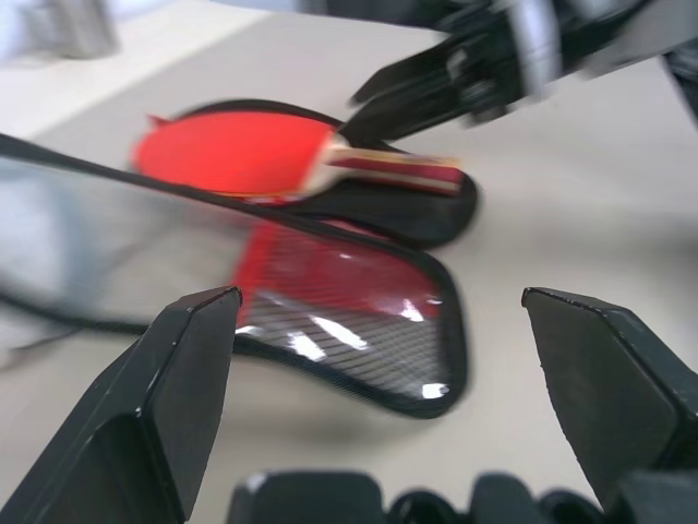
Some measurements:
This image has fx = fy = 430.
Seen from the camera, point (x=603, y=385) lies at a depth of 0.073 m.
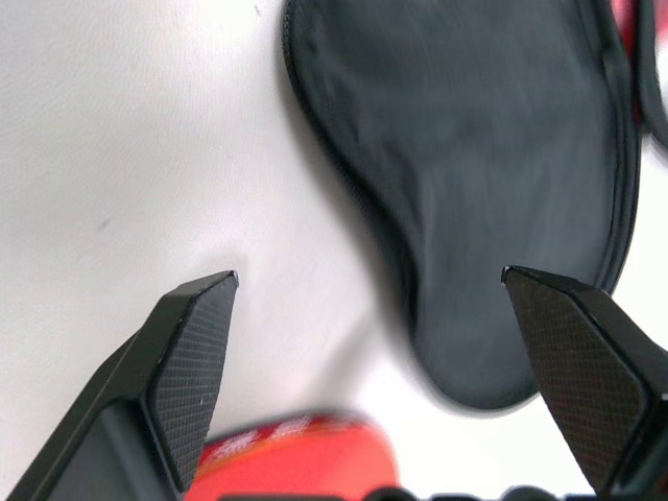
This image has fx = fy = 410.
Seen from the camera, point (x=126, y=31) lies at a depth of 0.097 m.
